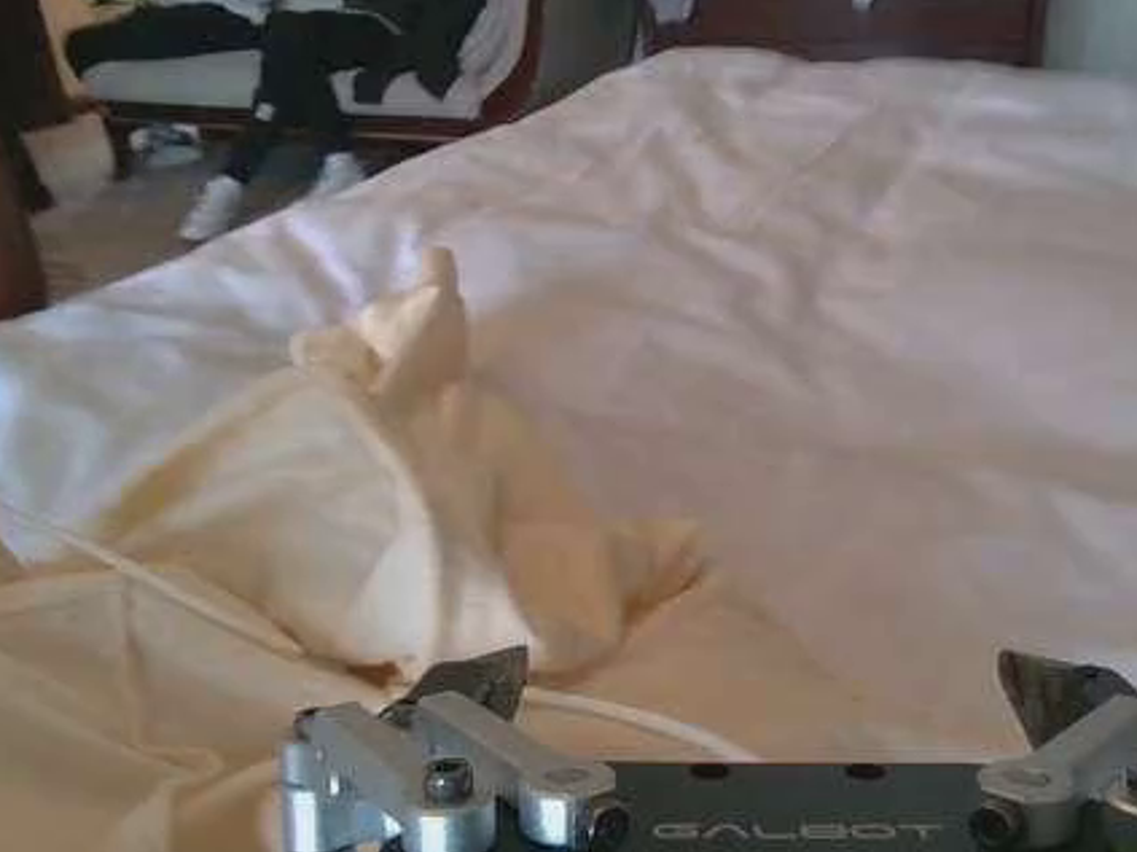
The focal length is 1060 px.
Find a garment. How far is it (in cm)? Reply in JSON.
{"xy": [159, 30], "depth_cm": 356.4}
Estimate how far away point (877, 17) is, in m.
2.915
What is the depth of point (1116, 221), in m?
0.855
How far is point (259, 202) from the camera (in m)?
3.309
